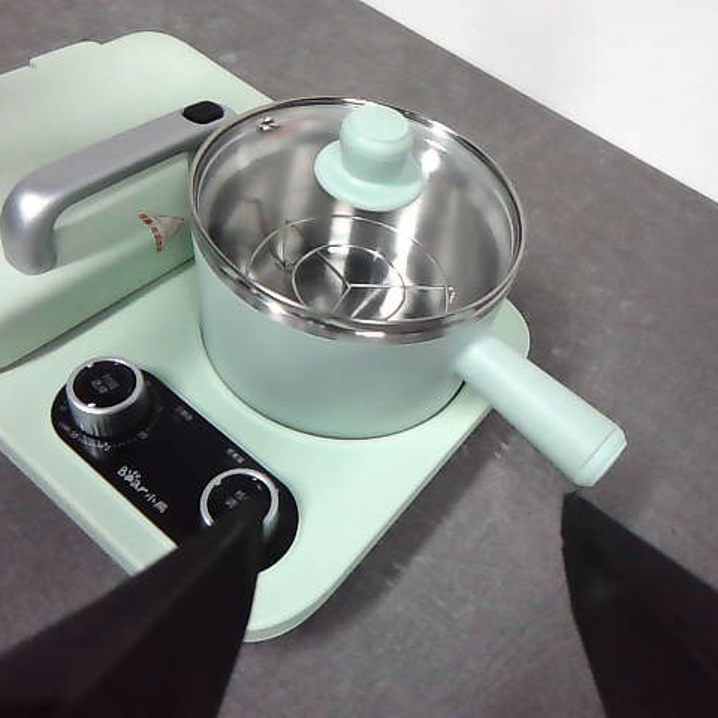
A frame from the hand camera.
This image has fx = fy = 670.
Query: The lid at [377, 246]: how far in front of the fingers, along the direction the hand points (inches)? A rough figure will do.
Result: The lid at [377, 246]: 11 in.
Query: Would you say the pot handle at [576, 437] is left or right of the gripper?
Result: Should be right.
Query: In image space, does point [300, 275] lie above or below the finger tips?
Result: In the photo, point [300, 275] is above the finger tips.
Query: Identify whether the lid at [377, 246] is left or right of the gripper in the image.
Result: Left, judging by the image.
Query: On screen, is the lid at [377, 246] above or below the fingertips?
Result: The lid at [377, 246] appears above the fingertips in the picture.
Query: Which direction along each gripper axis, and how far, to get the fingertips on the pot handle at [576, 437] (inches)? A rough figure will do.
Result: Move the gripper 3 in to the right, 3 in down and 6 in forward.
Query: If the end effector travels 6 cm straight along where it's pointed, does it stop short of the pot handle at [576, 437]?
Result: Yes.
